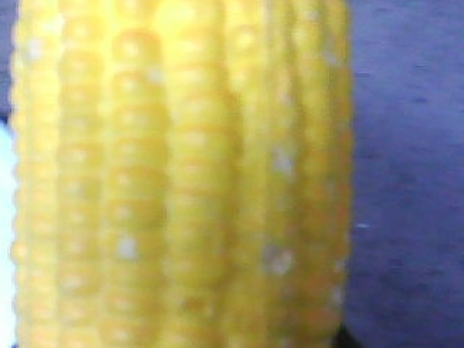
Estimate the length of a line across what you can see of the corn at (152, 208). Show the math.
Real span: about 4.2 cm
Edges: (17, 208), (350, 208)
Apparent span = 350 - 17 = 333 px
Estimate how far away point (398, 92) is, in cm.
28.3
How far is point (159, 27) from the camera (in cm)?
8.2
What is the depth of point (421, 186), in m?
0.274
